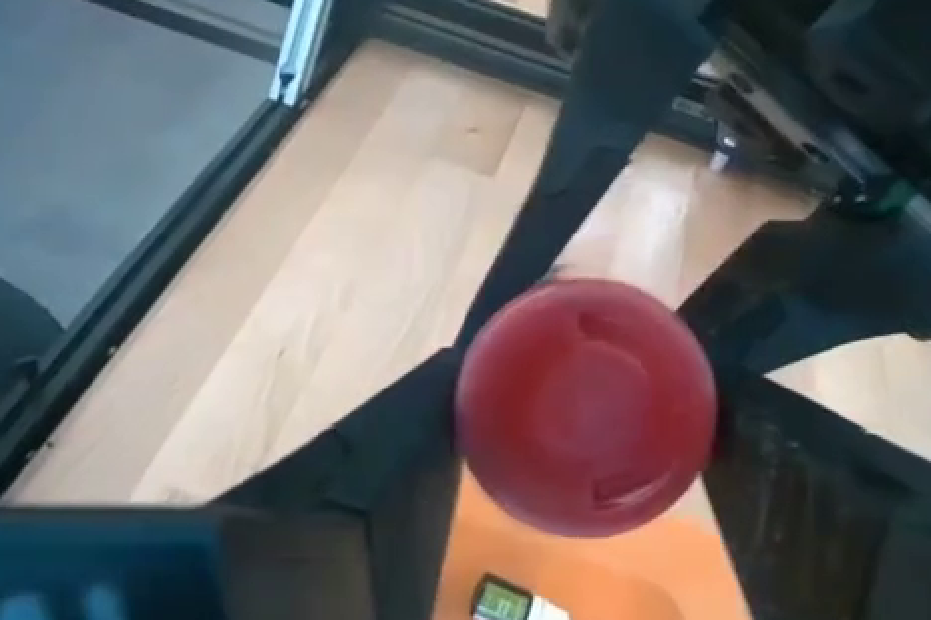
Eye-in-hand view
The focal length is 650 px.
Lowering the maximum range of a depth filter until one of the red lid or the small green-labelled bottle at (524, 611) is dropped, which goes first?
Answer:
the small green-labelled bottle
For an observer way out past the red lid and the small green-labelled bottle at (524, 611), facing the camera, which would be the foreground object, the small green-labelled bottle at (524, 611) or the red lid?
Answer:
the small green-labelled bottle
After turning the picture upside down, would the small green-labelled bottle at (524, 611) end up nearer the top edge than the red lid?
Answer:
yes
